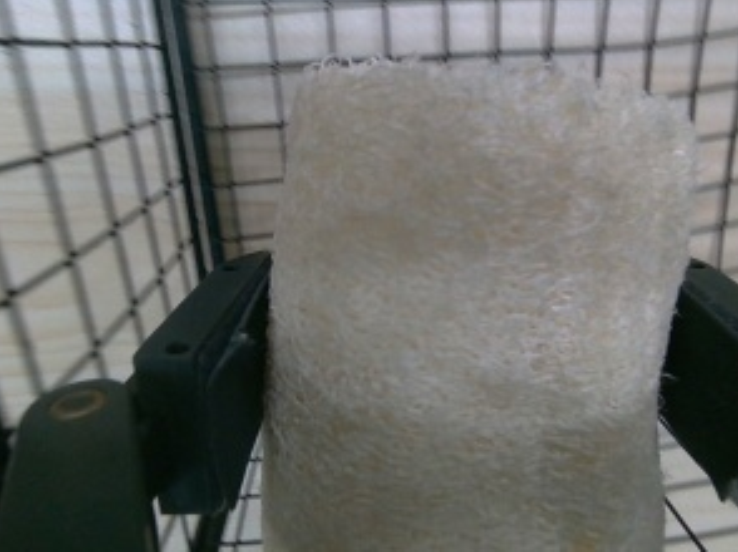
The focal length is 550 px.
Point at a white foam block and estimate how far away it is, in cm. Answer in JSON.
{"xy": [483, 227], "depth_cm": 6.7}
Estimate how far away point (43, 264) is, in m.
0.132
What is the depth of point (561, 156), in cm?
6.5
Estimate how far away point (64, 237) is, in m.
0.132
